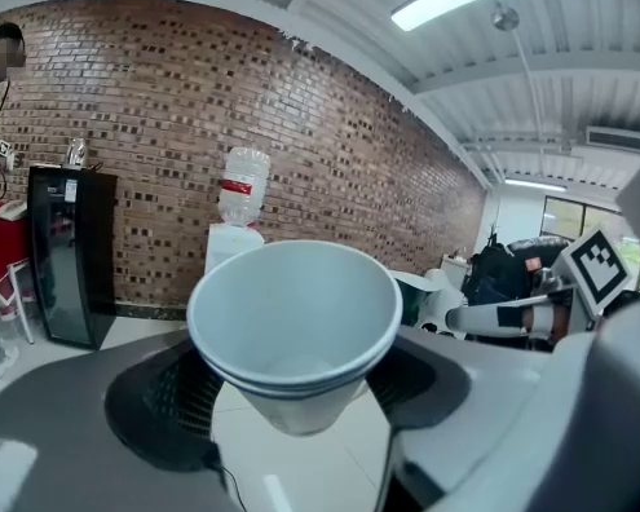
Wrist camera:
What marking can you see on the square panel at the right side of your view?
It has a blocky black-and-white marker pattern, with a white shape on a black square.
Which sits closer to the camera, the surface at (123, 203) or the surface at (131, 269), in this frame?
the surface at (123, 203)
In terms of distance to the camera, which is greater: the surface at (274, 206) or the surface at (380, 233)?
the surface at (380, 233)
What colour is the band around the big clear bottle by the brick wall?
Red
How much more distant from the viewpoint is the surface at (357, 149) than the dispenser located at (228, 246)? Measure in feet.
approximately 2.3 ft
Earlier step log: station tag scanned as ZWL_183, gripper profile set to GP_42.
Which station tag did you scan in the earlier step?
ZWL_183
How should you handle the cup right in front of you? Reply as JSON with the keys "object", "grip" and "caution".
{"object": "cup", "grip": "close gently around the sides and keep it upright", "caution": "avoid squeezing hard, as the thin walls could deform"}
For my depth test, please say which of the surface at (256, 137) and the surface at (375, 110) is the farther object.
the surface at (375, 110)
